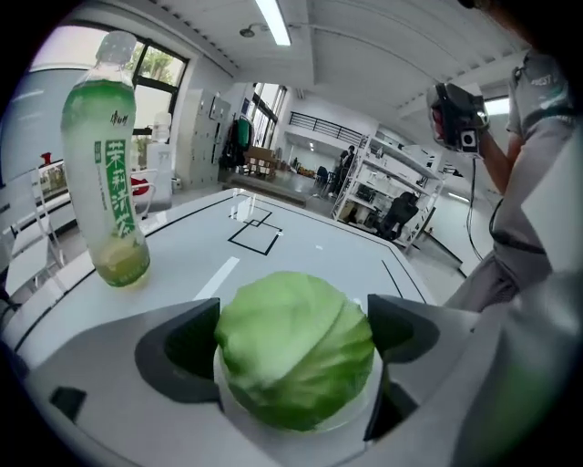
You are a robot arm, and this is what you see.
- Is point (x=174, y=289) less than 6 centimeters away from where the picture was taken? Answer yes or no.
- No.
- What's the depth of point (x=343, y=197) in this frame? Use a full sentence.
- Seen from the camera, point (x=343, y=197) lies at a depth of 257 centimeters.
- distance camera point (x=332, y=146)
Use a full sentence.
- The camera is separated from point (x=332, y=146) by 478 centimeters.
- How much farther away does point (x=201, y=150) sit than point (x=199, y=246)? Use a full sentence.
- Depth-wise, point (x=201, y=150) exceeds point (x=199, y=246) by 184 centimeters.
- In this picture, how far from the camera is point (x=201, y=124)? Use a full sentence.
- The picture puts point (x=201, y=124) at a depth of 172 centimeters.
